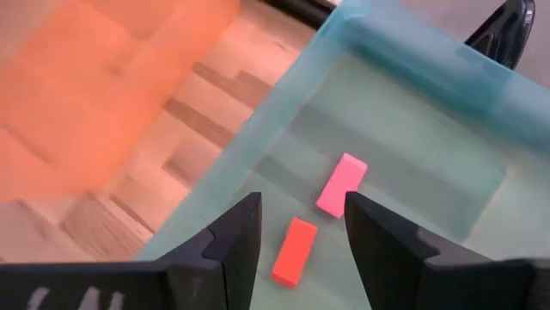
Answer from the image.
lateral correction for the green bin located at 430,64 ... right
fingers to the green bin forward along the tool axis ... 126 millimeters
forward distance from fingertips along the gripper's axis to the red-orange eraser located at 293,251 ... 78 millimeters
the red-orange eraser located at 293,251 above/below tool axis (wrist cam) ... down 87 millimeters
required lateral move for the pink eraser located at 341,184 ... right
